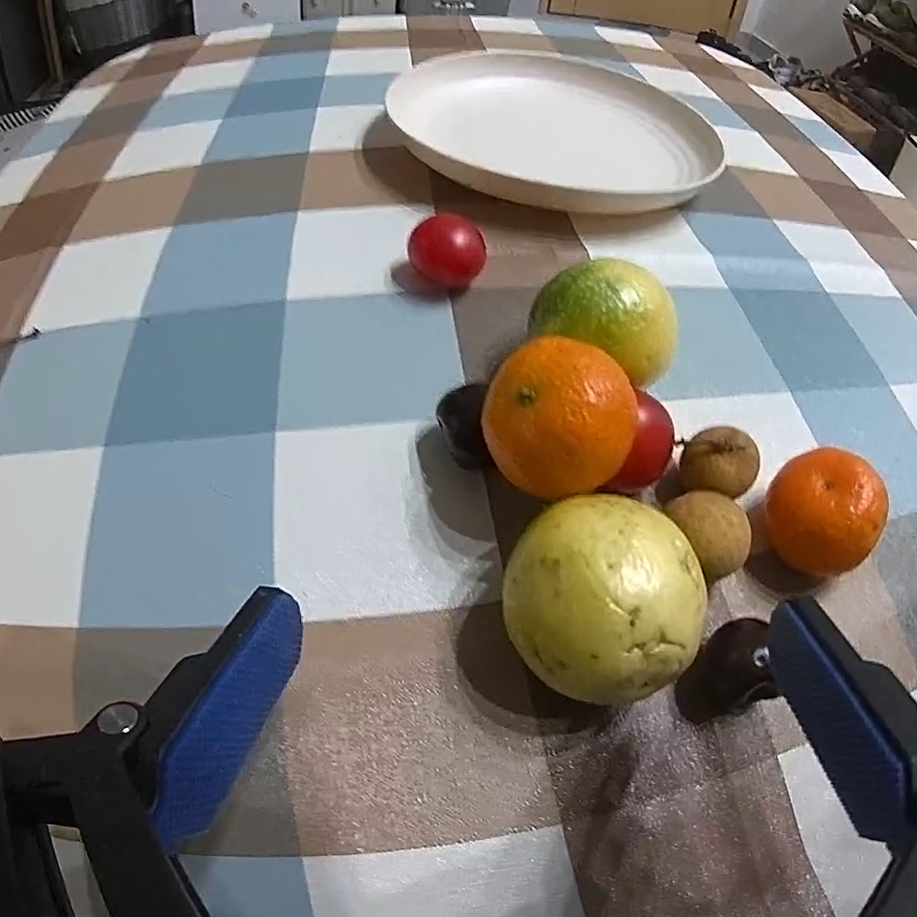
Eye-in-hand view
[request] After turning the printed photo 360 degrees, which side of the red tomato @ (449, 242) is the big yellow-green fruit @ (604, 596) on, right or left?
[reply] right
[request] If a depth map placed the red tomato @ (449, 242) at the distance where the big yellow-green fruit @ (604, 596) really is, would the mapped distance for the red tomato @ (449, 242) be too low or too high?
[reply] too low
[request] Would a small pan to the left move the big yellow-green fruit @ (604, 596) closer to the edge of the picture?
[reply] yes
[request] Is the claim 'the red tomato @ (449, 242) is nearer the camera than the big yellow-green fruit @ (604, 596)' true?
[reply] no
